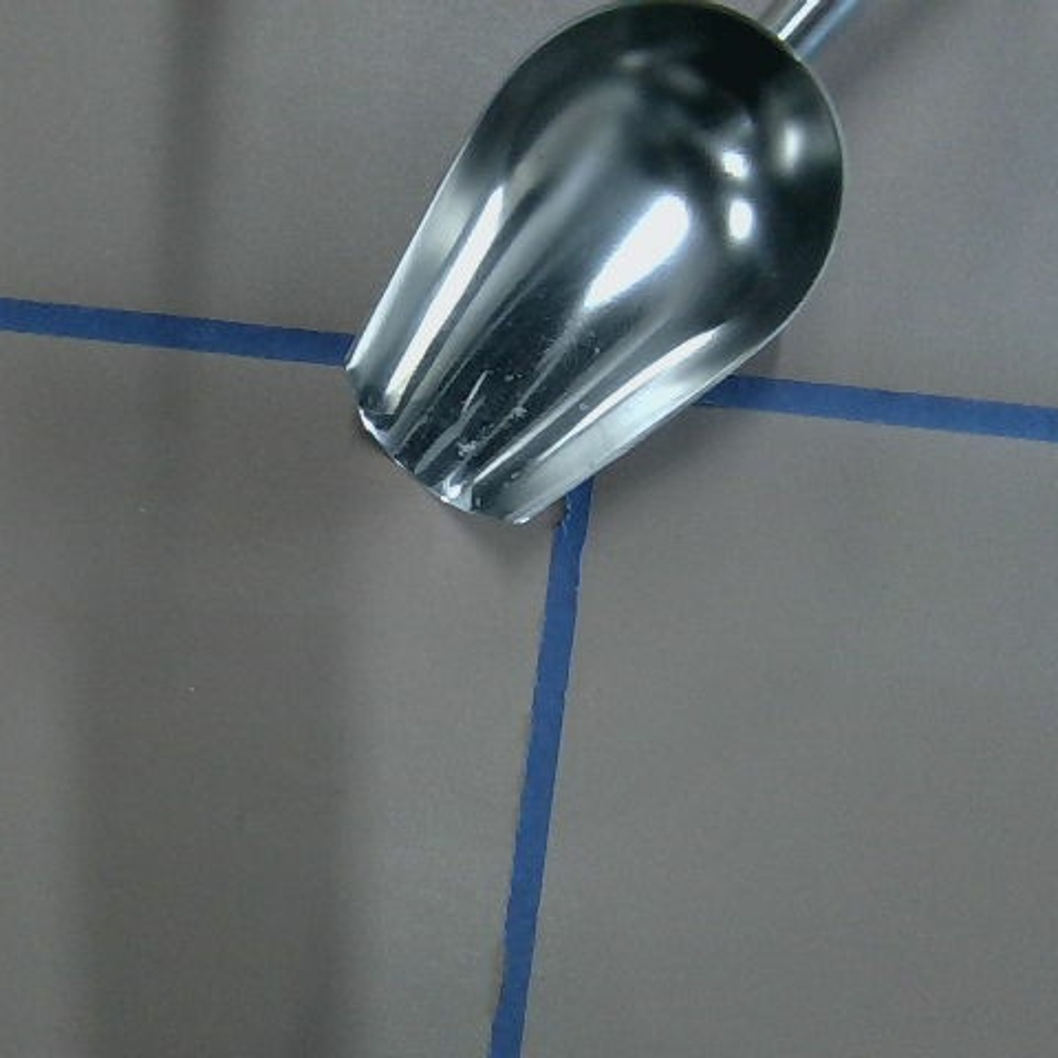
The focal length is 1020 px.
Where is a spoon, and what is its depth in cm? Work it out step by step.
Position in the image: (629, 225)
Edges: (469, 136), (776, 332)
Apparent size = sqrt((776 - 469)**2 + (332 - 136)**2) = 364 px
Actual size ~ 10.1 cm
Depth = focal length * actual size / apparent size = 1020 * 10.1 / 364 = 28.3 cm
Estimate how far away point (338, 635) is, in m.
0.326
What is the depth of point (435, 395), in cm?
31.0
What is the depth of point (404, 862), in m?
0.332
